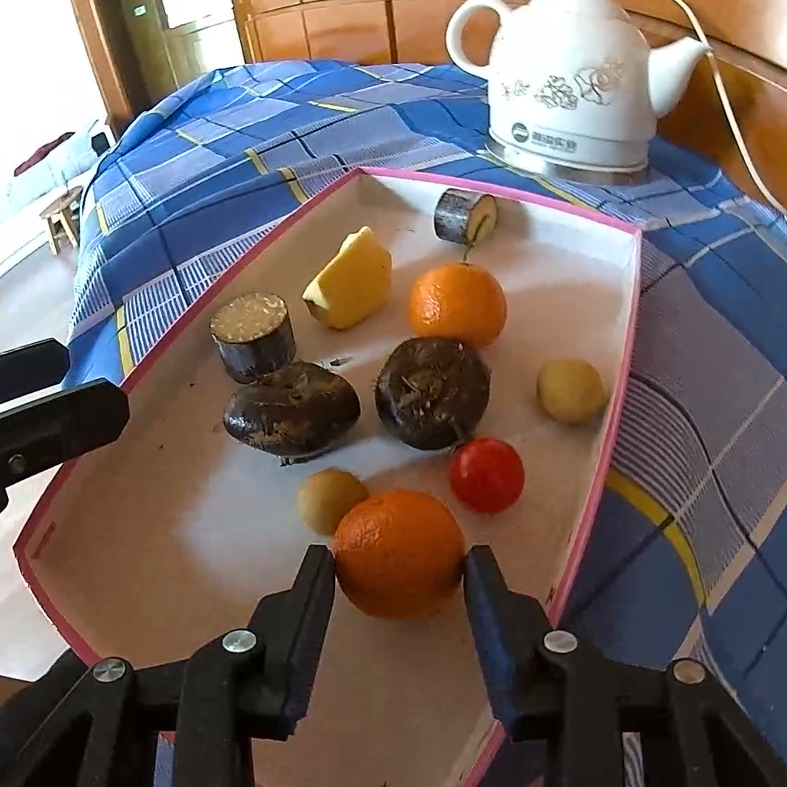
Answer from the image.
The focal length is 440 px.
Width-wise, the orange at (401,542) comes in at 3.6 cm.
Out of the yellow fruit wedge and the shallow pink-rimmed white box, closest to the camera is the shallow pink-rimmed white box.
A gripper closing on the red tomato needs an opening of about 2.5 cm.
The blue checked cloth appears at a camera distance of 15.7 cm.
Along the camera's viewing axis, the red tomato is 14.0 cm out.
